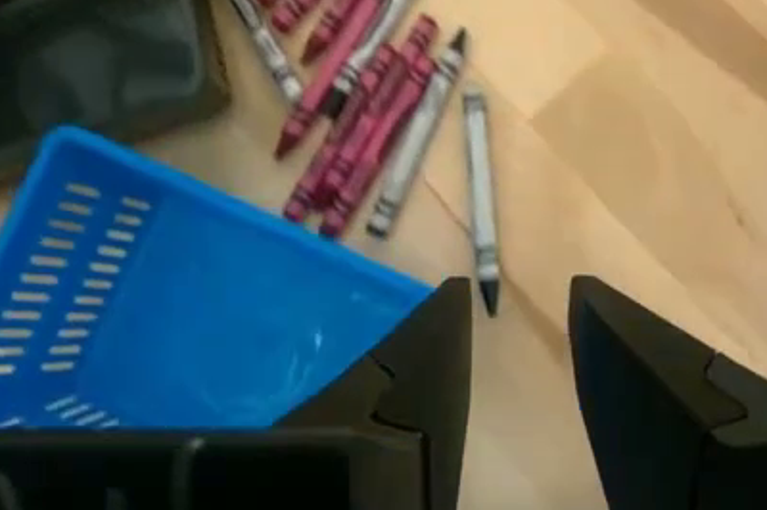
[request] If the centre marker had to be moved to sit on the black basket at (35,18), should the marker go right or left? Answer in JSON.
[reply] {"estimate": "left"}
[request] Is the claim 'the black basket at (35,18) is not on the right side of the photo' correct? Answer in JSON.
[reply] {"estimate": "yes"}
